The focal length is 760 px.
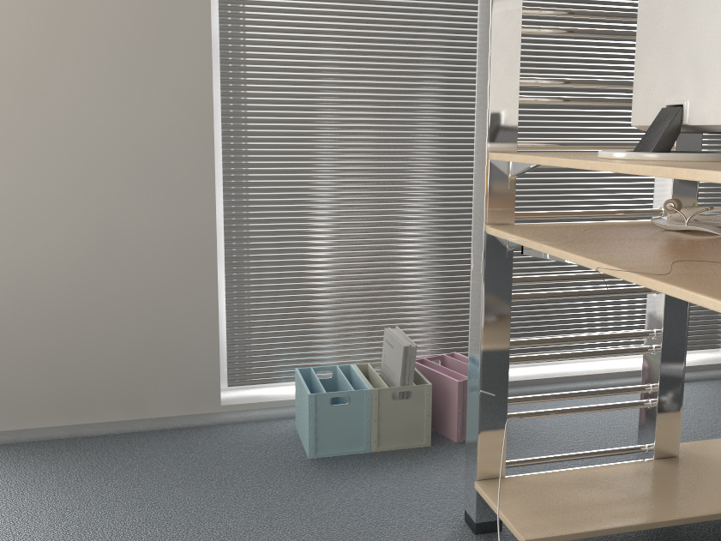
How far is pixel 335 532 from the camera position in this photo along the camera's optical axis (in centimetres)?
180

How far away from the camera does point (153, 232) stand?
2.32 meters

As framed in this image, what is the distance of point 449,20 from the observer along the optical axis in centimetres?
249

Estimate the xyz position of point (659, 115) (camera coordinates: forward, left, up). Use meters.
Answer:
(1.31, -0.52, 0.27)

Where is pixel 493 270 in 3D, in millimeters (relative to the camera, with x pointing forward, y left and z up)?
(1676, -294, 0)

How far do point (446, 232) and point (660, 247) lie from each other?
131 cm

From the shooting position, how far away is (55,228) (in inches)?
88.9

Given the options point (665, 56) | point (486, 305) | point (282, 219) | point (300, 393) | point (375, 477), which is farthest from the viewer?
point (282, 219)

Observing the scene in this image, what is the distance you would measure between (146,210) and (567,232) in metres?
1.32

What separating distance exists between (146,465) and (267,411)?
0.46 m

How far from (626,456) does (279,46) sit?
1.62 metres

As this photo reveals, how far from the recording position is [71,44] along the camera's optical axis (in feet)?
7.14

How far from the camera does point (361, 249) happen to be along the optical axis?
256cm

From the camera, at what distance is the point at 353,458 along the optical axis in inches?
86.7

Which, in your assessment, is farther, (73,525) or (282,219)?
(282,219)

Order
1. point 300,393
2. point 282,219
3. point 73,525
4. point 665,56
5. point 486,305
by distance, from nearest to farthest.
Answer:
point 665,56 → point 486,305 → point 73,525 → point 300,393 → point 282,219

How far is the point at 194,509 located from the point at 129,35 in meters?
1.33

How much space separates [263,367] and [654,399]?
1.26 metres

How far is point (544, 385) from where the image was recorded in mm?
2734

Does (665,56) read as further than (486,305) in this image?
No

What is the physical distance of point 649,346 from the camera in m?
1.85

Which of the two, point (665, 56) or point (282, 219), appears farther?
point (282, 219)

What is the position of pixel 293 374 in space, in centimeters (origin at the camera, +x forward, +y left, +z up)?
(258, 23, -35)
